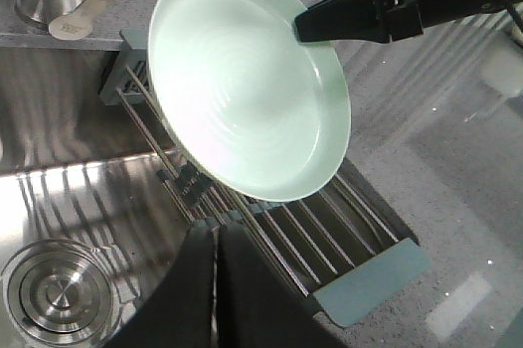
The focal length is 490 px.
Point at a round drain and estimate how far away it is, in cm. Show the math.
Location: (60, 294)
Edges: (15, 326), (103, 270)
Apparent size = √((103 - 15)² + (326 - 270)²) = 104 px
Physical size ≈ 10.6 cm
Depth = focal length · physical size / apparent size = 490 · 10.6 / 104 = 49.9 cm
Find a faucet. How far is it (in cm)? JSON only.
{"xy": [56, 4], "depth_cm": 43.9}
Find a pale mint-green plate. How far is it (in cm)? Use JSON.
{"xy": [252, 98], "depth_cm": 38.4}
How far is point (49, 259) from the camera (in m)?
0.537
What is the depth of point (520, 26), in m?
0.355
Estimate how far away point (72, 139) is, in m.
0.598
